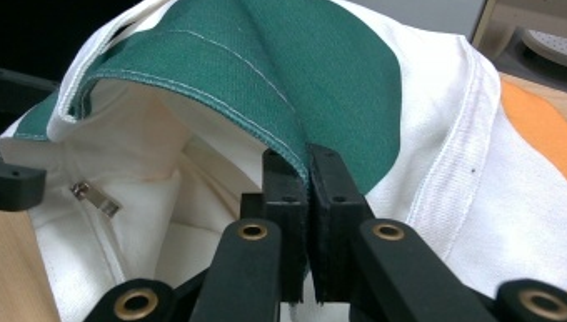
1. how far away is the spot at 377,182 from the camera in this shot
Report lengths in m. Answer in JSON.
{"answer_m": 0.145}
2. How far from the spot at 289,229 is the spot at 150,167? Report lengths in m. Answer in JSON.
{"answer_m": 0.129}
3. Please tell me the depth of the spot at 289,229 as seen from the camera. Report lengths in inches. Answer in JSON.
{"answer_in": 3.2}
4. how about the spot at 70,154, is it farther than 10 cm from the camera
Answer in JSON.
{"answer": true}
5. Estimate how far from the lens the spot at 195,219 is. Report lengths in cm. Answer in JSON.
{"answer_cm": 25.3}
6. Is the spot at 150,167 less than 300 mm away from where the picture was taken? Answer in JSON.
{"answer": true}
